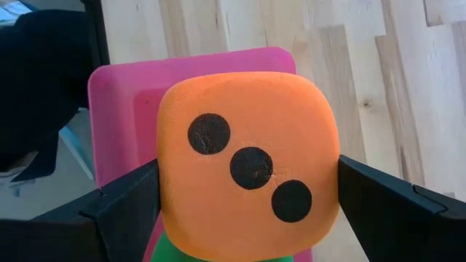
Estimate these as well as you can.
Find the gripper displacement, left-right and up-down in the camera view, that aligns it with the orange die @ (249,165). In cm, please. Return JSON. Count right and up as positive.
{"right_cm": -0.4, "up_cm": 1.0}
